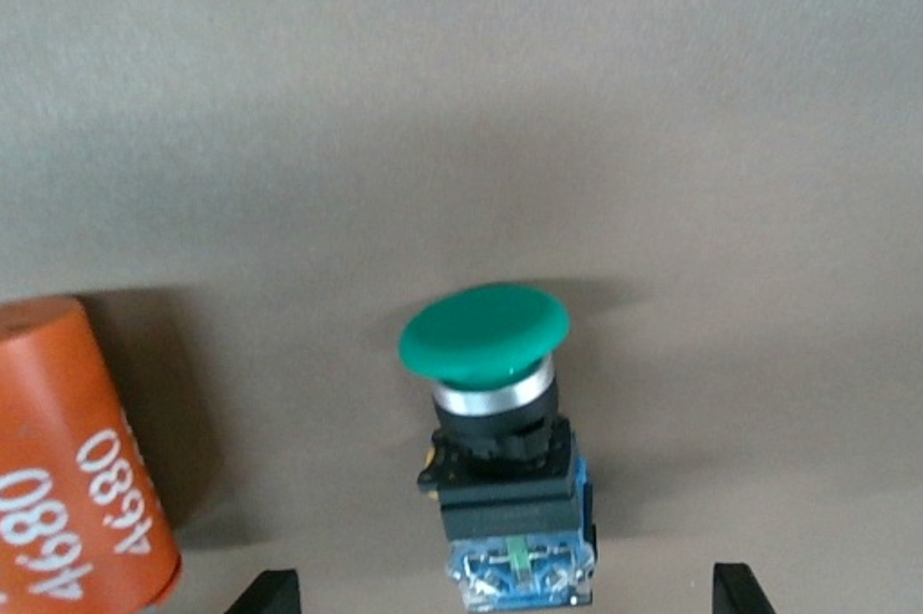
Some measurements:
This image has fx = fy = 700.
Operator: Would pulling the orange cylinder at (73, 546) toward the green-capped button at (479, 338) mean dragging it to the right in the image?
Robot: Yes.
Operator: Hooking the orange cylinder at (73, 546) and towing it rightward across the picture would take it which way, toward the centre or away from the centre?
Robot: Toward the centre.
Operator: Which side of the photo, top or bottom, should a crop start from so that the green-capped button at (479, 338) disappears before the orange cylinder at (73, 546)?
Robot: Top.
